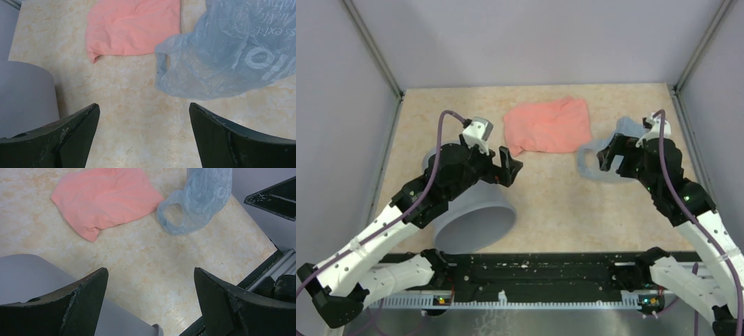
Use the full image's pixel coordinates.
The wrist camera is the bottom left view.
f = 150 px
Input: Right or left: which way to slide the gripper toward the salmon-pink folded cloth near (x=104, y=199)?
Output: Left.
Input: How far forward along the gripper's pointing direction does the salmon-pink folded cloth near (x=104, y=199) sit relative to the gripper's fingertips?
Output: ~0.360 meters.
